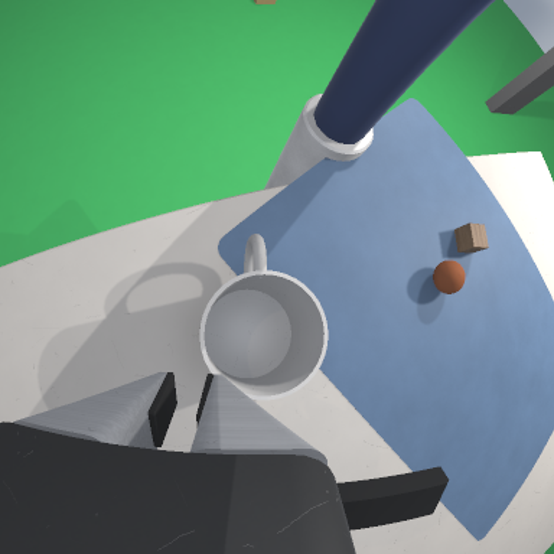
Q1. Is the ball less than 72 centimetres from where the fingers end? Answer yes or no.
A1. yes

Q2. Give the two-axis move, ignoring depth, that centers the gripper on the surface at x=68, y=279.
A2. left: 16.0 centimetres, then up: 0.1 centimetres

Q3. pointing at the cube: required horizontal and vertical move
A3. right: 28.8 centimetres, then up: 3.7 centimetres

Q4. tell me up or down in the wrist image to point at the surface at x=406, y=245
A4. up

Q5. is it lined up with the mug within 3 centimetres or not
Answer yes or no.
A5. no

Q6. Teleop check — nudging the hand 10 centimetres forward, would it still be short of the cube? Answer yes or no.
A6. yes

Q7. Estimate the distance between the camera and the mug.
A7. approximately 30.8 centimetres

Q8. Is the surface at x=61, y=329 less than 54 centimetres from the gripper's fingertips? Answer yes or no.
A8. yes

